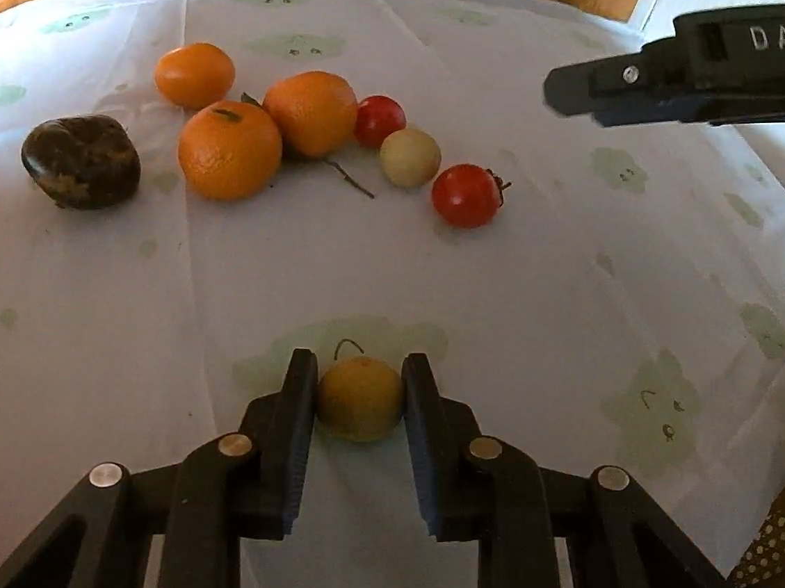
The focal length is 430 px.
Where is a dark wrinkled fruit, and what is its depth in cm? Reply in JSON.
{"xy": [83, 161], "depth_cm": 12.6}
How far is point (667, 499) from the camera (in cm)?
10.7
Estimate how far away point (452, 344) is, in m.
0.139
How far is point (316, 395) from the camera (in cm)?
10.5
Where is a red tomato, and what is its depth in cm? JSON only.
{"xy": [380, 114], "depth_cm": 18.4}
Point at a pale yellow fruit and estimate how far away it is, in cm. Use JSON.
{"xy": [407, 155], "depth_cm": 17.2}
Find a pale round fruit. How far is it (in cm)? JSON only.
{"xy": [361, 393], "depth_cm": 10.1}
